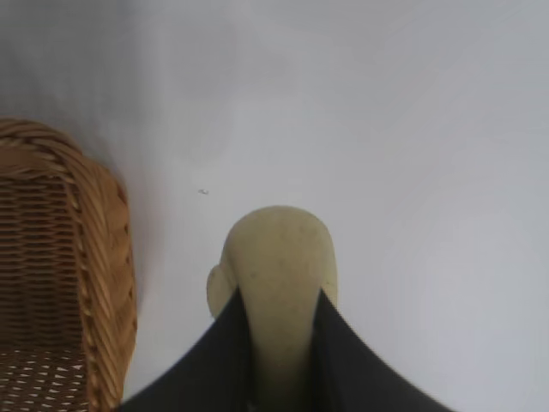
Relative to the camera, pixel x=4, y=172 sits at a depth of 11.3in.
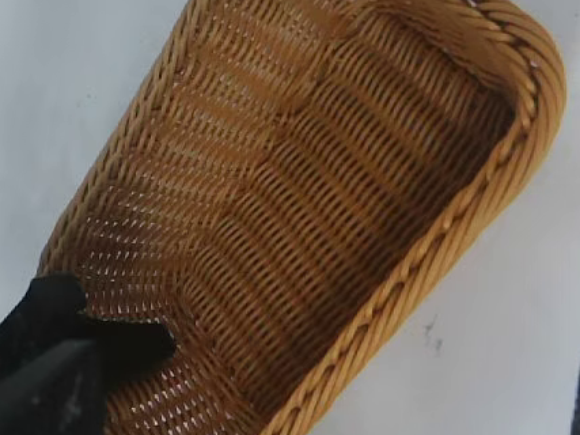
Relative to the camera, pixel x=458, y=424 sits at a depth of 12.5in.
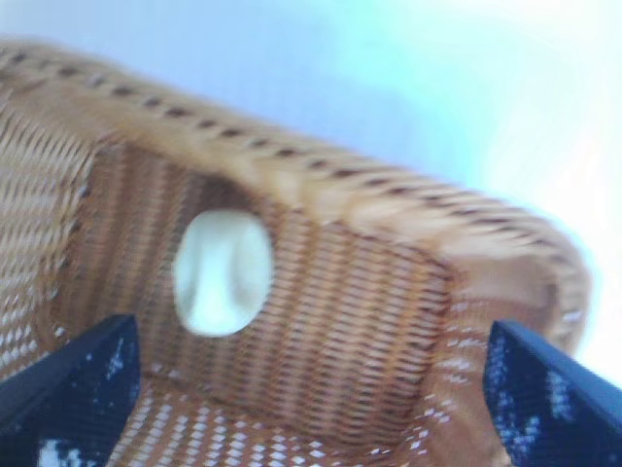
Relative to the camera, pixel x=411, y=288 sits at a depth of 10.9in.
